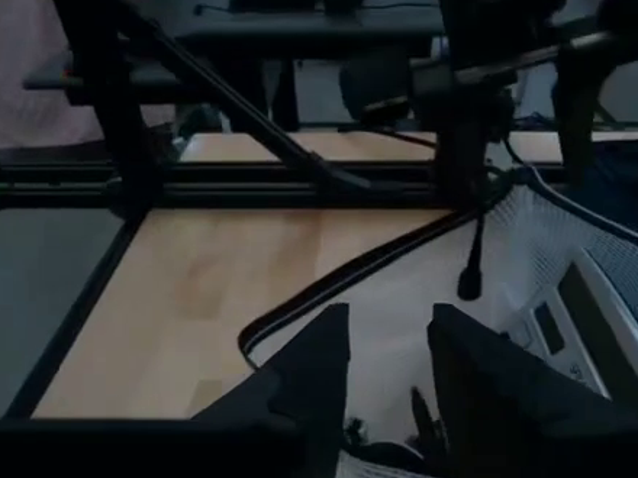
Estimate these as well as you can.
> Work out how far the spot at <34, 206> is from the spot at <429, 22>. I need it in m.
Around 0.632 m, point to point.
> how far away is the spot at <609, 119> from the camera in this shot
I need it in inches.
The camera is 96.7 in from the spot at <609, 119>.
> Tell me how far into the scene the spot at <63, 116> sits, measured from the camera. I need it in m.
I'd say 2.154 m.
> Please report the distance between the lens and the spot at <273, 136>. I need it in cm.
The depth is 48.3 cm.
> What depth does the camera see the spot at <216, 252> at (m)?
0.489 m or so.
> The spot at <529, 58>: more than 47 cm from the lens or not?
no
